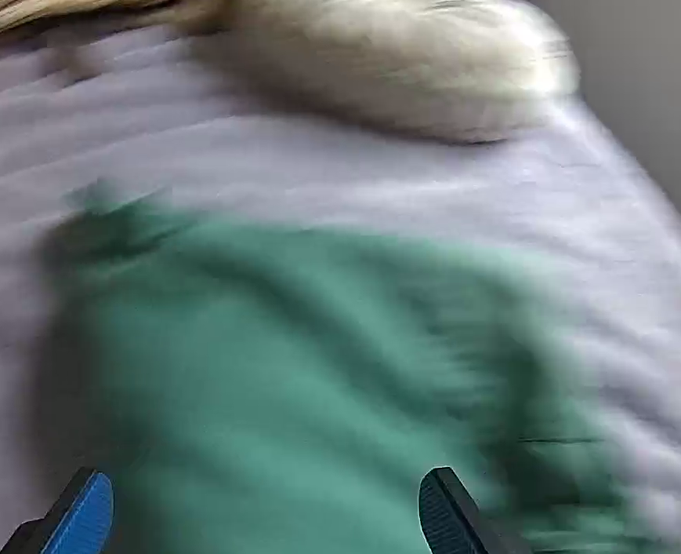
How much depth separates pixel (218, 147) from pixel (117, 49)? Use m.
=> Around 0.07 m deeper.
depth of pixel (5, 183)
Use m.
=> It's 0.30 m away.
From the viewpoint of this shot, is pixel (328, 20) under 0.18 m away?
=> No.
